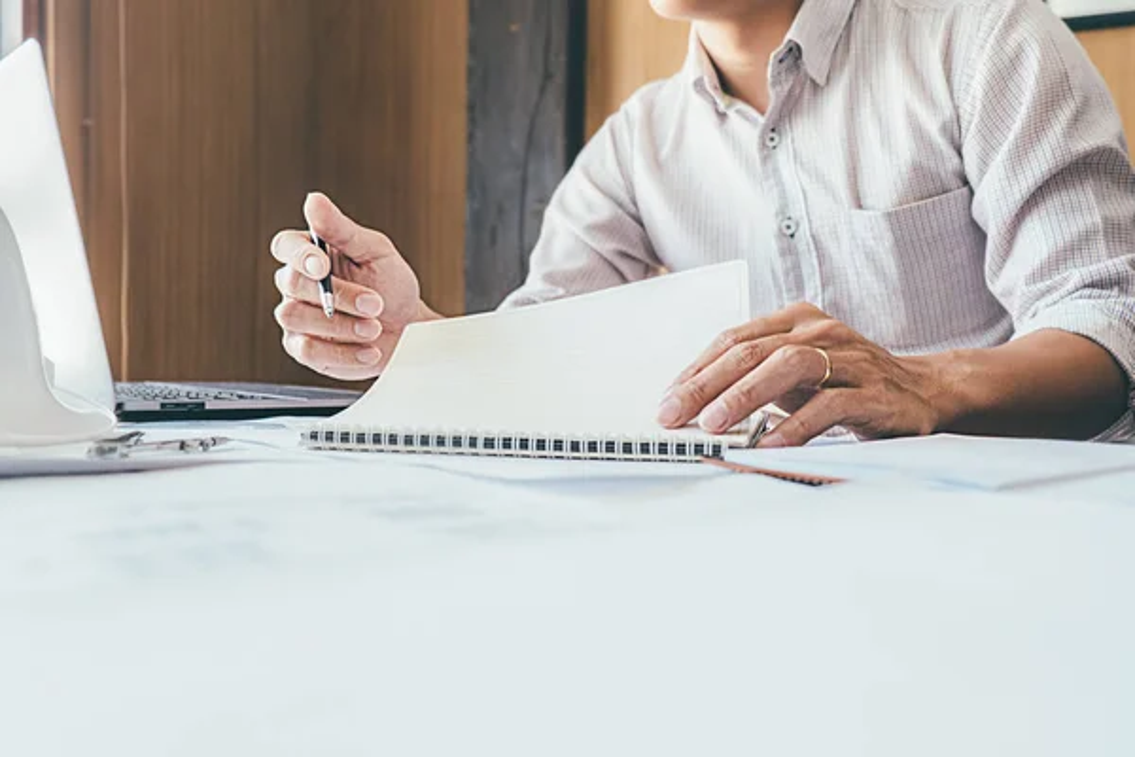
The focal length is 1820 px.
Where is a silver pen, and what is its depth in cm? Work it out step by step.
Pixel: (326, 279)
Endpoints: (318, 235), (330, 316)
Size in the image = sqrt((330 - 318)^2 + (316 - 235)^2) = 82 px
Real size: about 5.7 cm
Distance from the camera = focal length * real size / size in the image = 1820 * 5.7 / 82 = 126.5 cm
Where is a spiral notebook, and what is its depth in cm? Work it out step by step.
Pixel: (553, 379)
Endpoints: (303, 436), (746, 318)
Size in the image = sqrt((746 - 303)^2 + (436 - 318)^2) = 458 px
Real size: about 27.3 cm
Distance from the camera = focal length * real size / size in the image = 1820 * 27.3 / 458 = 108.5 cm
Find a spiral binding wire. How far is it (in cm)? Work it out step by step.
Pixel: (513, 445)
Endpoints: (301, 438), (725, 449)
Size in the image = sqrt((725 - 301)^2 + (449 - 438)^2) = 424 px
Real size: about 22.3 cm
Distance from the camera = focal length * real size / size in the image = 1820 * 22.3 / 424 = 95.7 cm
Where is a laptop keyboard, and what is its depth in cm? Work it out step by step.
Pixel: (186, 394)
Endpoints: (116, 390), (279, 398)
Size in the image = sqrt((279 - 116)^2 + (398 - 390)^2) = 163 px
Real size: about 11.8 cm
Distance from the camera = focal length * real size / size in the image = 1820 * 11.8 / 163 = 131.8 cm
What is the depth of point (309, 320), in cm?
132.7
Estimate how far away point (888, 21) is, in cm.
156.6
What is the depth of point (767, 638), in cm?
66.7
